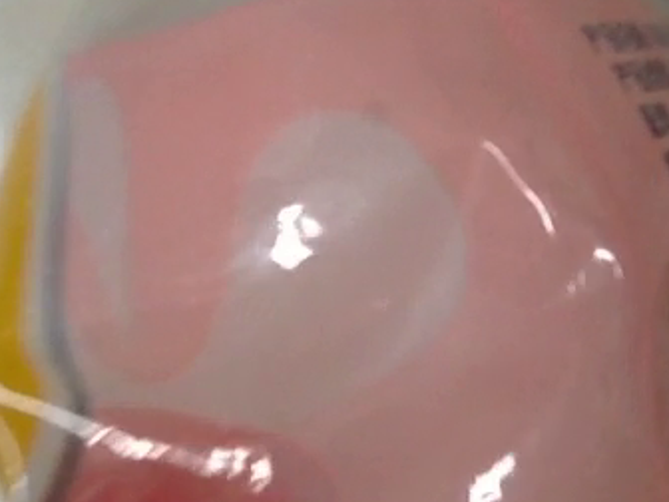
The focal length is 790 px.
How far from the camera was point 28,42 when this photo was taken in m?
0.109

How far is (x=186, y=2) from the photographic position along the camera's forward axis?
10.4 cm

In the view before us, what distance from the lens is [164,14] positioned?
105 millimetres

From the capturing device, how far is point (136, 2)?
106 millimetres

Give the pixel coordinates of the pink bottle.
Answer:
(411, 373)
